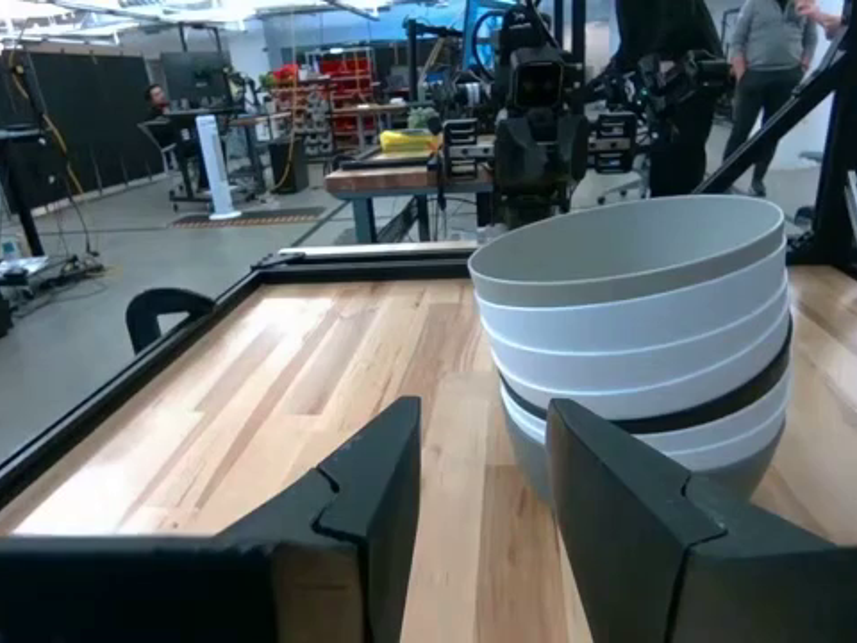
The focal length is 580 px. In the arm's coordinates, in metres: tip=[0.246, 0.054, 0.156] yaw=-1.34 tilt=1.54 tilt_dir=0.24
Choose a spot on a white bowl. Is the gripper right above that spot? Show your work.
White bowl: pixel (654, 320)
Where the gripper would land: below the image
Gap right in the image ≈ 0.072 m
Gap up in the image ≈ 0.122 m
Image right, in the arm's axes = (cos(yaw), sin(yaw)) = (cos(-1.34), sin(-1.34)) = (0.229, -0.973)
Image up, in the arm's axes = (-sin(yaw), cos(yaw)) = (0.973, 0.229)
Move = gap right × image right + gap up × image up = 0.072 × (0.229, -0.973) + 0.122 × (0.973, 0.229) = (0.135, -0.042) m
Goal = tip + move = (0.246, 0.054) + (0.135, -0.042) = (0.381, 0.012) m
Distance to move = √(0.135² + (-0.042)²) = 0.141 m
Lined up (within 0.02 m)? 0.141 ≥ 0.02, so no
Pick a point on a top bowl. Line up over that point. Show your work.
Top bowl: pixel (638, 249)
Where the gripper would land: below the image
Gap right in the image ≈ 0.109 m
Gap up in the image ≈ 0.261 m
Image right, in the arm's axes = (cos(yaw), sin(yaw)) = (cos(-1.34), sin(-1.34)) = (0.229, -0.973)
Image up, in the arm's axes = (-sin(yaw), cos(yaw)) = (0.973, 0.229)
Move = gap right × image right + gap up × image up = 0.109 × (0.229, -0.973) + 0.261 × (0.973, 0.229) = (0.279, -0.046) m
Goal = tip + move = (0.246, 0.054) + (0.279, -0.046) = (0.525, 0.008) m
Distance to move = √(0.279² + (-0.046)²) = 0.283 m
Already lined up (within 0.02 m)? 0.283 ≥ 0.02, so no
